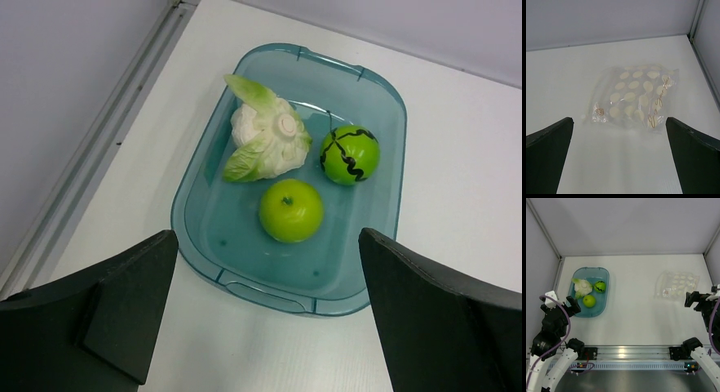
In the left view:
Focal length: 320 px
Hey, how wide's the dark-striped green ball at pixel <350, 154> in cm? Digits only.
Answer:
7.8
How much jaw opening does the plain lime ball at pixel <291, 209> require in cm? Digits only.
Answer:
7.9
What depth would a depth sensor at the camera report for the teal tub at pixel <383, 91> in cm? Digits only.
Answer:
46.9
Judging from the image, how far is the plain lime ball at pixel <291, 209> from the teal tub at pixel <383, 91> in cm? Digits only.
Answer:
24.3
